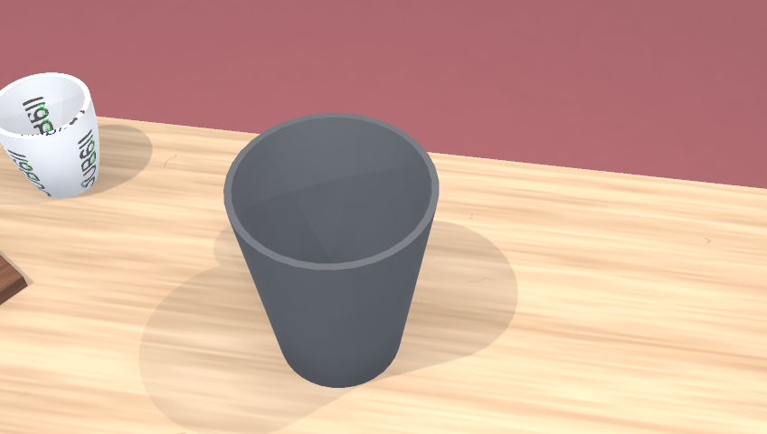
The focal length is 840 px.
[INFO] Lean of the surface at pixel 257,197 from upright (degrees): 7
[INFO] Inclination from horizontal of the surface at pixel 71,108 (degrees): 83
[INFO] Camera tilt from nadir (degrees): 41
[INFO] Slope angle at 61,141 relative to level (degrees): 88
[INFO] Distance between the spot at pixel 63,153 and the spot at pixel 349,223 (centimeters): 16.1
